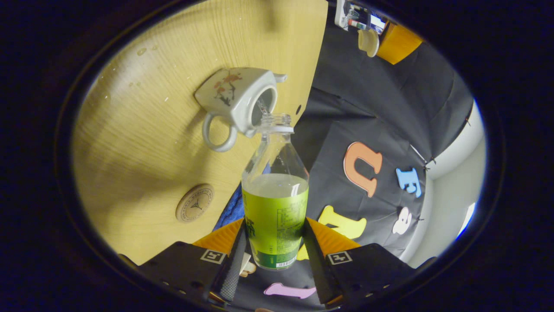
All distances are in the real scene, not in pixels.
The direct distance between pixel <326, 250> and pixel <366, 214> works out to 31.5 inches.
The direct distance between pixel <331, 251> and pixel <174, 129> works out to 7.1 inches.
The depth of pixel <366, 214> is 25.0 inches.
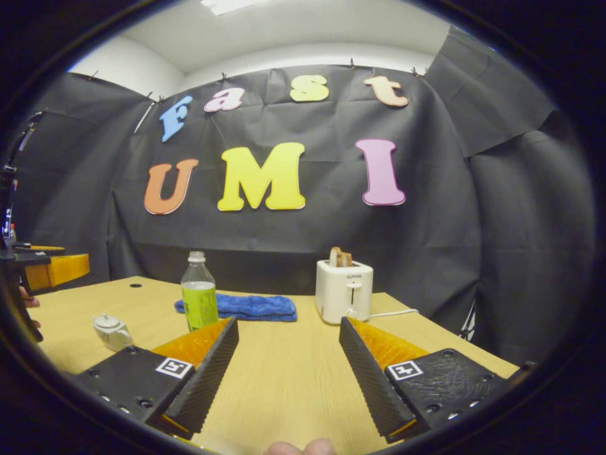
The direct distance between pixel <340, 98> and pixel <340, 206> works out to 26.9 inches.
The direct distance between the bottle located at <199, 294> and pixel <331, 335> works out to 12.0 inches.
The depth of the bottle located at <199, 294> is 11.4 inches.
